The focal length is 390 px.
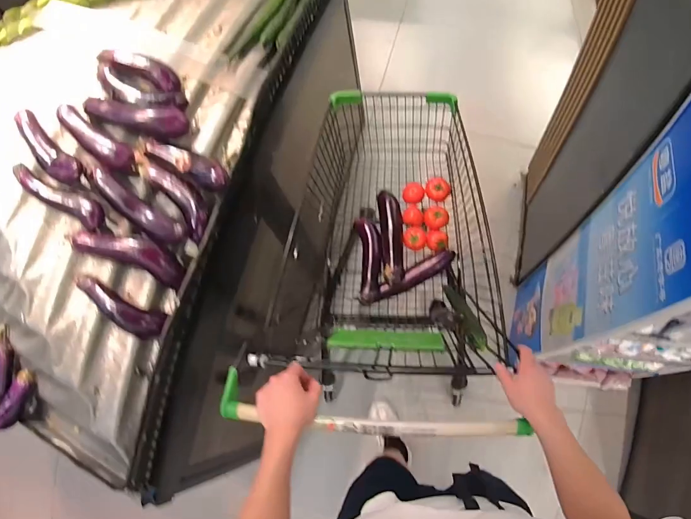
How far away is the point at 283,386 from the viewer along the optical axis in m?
0.603

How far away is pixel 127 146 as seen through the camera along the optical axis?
2.410 ft

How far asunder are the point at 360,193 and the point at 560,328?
73.0 cm

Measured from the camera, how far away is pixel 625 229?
24.30 inches

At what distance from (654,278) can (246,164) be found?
837 millimetres

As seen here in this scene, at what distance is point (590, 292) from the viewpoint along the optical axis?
0.742 m

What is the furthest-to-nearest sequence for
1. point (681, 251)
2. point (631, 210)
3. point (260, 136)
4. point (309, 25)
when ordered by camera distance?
point (309, 25)
point (260, 136)
point (631, 210)
point (681, 251)

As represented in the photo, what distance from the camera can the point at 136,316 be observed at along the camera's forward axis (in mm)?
666

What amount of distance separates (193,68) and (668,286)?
42.72 inches

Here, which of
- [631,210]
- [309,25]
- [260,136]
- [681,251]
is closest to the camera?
[681,251]

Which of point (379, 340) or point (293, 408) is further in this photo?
point (379, 340)

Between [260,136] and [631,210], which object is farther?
[260,136]

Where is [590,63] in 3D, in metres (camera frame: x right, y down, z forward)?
(0.665, -0.521, 0.805)

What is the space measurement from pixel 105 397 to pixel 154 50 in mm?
816

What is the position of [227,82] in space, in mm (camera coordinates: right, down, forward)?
(-294, -432, 863)

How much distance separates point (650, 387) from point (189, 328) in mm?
1633

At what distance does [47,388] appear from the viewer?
67.5 centimetres

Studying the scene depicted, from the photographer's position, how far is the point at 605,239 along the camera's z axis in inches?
27.85

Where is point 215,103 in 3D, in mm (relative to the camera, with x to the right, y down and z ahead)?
(-312, -368, 843)

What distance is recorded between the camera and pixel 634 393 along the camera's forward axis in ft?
3.977

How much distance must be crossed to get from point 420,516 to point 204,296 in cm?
60.6

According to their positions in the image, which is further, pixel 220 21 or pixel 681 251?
pixel 220 21

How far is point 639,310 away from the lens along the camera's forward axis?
0.535 meters
